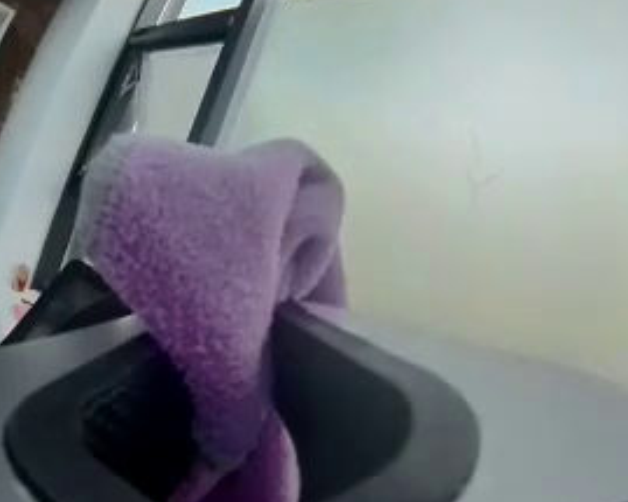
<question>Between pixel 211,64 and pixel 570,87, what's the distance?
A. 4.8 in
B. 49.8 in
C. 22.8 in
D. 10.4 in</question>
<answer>B</answer>
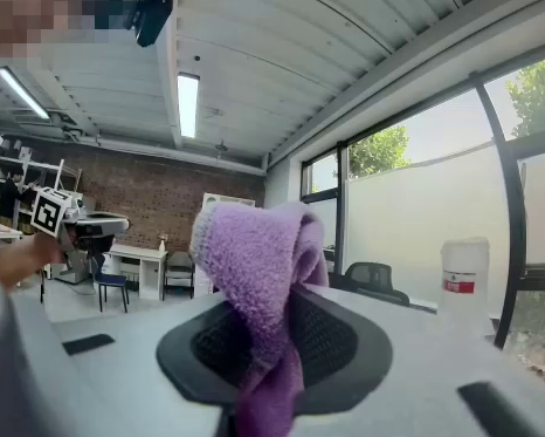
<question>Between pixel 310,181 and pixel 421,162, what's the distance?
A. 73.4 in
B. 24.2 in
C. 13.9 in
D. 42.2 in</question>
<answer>A</answer>
